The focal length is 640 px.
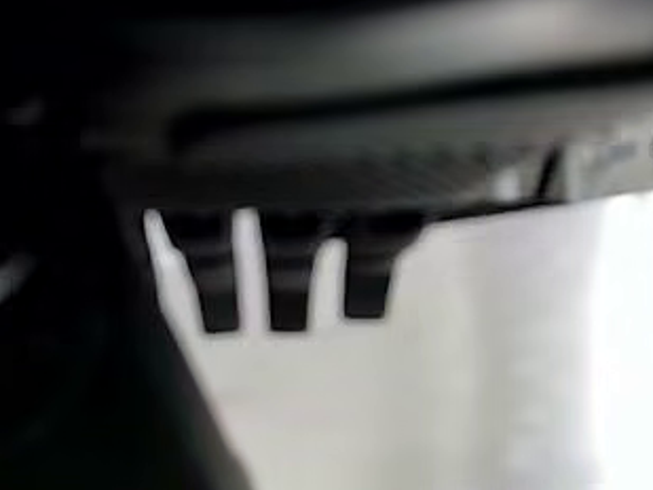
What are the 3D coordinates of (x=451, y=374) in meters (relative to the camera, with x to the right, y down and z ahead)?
(0.070, 0.075, 0.364)

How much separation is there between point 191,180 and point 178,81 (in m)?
0.01

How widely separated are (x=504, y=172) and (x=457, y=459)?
25.2 centimetres

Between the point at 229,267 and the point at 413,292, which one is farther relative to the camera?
the point at 413,292

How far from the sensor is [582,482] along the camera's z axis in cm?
26.1

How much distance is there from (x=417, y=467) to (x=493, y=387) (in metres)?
0.07

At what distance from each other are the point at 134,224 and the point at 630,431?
273mm

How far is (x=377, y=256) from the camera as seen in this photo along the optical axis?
0.391ft

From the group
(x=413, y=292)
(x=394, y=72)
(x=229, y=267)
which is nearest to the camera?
(x=394, y=72)

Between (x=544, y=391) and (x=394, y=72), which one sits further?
(x=544, y=391)

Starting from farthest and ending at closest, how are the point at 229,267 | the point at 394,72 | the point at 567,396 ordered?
the point at 567,396 → the point at 229,267 → the point at 394,72

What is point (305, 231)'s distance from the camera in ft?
0.35

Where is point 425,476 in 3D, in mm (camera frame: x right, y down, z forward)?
(46, 109, 292)

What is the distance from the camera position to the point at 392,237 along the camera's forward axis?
11.1 centimetres

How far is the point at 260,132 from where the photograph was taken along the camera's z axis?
0.210 ft

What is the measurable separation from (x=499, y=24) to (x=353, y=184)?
2.3cm

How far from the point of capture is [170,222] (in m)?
0.10

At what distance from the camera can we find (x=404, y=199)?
77 mm

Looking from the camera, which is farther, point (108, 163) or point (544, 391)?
point (544, 391)

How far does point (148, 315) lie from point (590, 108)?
51 mm

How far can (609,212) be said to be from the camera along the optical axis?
0.49m

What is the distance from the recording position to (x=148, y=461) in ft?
0.23

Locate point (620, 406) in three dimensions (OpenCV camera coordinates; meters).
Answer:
(0.135, 0.075, 0.297)
